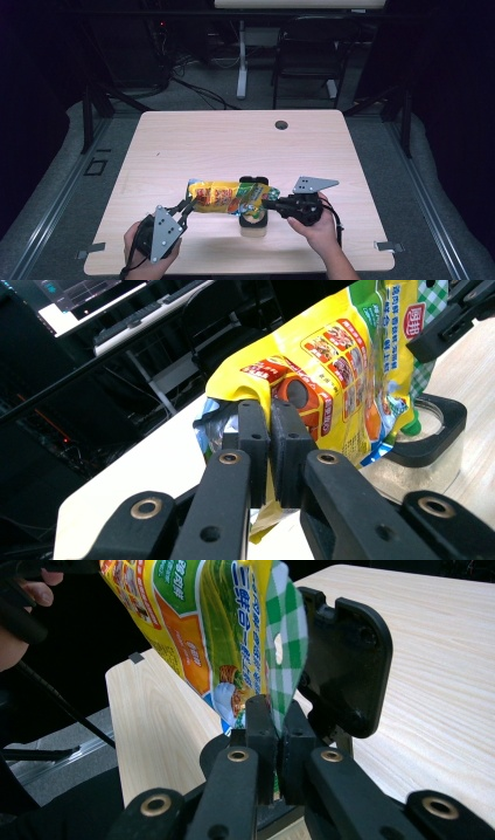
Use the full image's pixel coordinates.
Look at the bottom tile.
(1) Tell me the distance between the point at (140, 785) and the packet seen at (234, 635). In cm, please.
Solution: 22.5
(2) The point at (248, 715) and the packet seen at (234, 635): which is further from the camera?
Solution: packet seen at (234, 635)
(3) Depth to the point at (61, 620), please. In cm, please.
Solution: 104.9
(4) Which one is less deep in the scene, the point at (366, 600) or the point at (352, 660)?
Solution: point at (352, 660)
(5) Quick one: depth of the point at (244, 695) (cm)?
Solution: 14.1
(6) Guess how far the point at (140, 785) is from the lens. In cm, please.
Solution: 26.9
